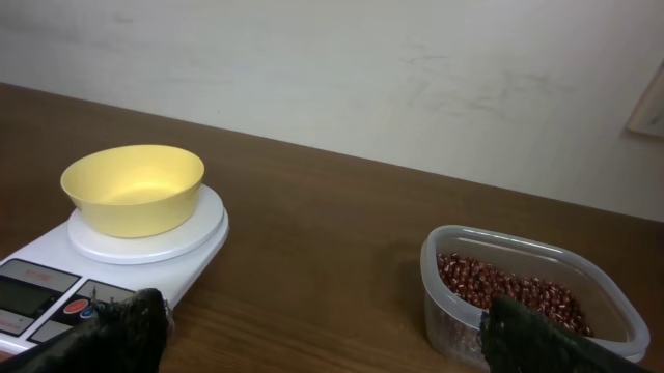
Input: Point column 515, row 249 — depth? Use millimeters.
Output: Around 319 mm.
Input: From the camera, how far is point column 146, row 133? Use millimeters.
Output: It's 605 mm away.
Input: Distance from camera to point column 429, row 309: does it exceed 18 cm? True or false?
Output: True
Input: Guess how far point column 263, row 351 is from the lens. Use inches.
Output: Depth: 10.5 in.
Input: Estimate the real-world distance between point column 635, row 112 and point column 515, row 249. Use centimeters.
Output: 37.9 cm
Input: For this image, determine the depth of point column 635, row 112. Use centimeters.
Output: Point column 635, row 112 sits about 50.2 cm away.
